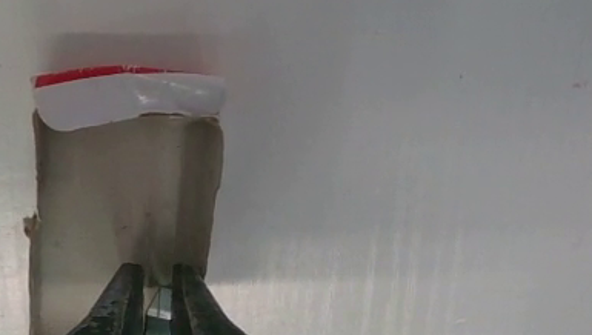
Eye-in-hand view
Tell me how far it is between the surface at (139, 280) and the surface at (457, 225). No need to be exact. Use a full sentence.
Taking depth into account, the surface at (139, 280) and the surface at (457, 225) are 0.07 meters apart.
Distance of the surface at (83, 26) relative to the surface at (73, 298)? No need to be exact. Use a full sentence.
In the real scene, the surface at (73, 298) and the surface at (83, 26) are separated by 0.06 meters, point to point.
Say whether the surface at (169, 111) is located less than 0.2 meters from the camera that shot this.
yes
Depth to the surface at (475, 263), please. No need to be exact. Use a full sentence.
The camera is separated from the surface at (475, 263) by 0.16 meters.
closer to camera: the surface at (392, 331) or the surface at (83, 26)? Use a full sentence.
Of the surface at (392, 331) and the surface at (83, 26), the camera is closer to the surface at (83, 26).
